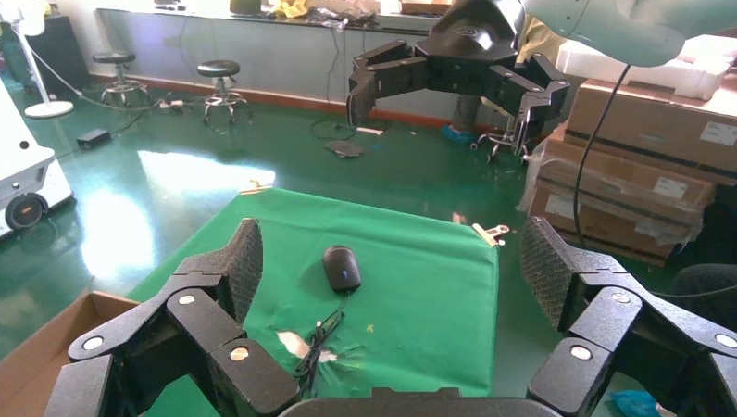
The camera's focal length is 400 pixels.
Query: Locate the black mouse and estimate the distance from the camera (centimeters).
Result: x=342, y=267, 72 cm
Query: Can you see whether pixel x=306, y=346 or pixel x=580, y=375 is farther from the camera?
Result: pixel x=306, y=346
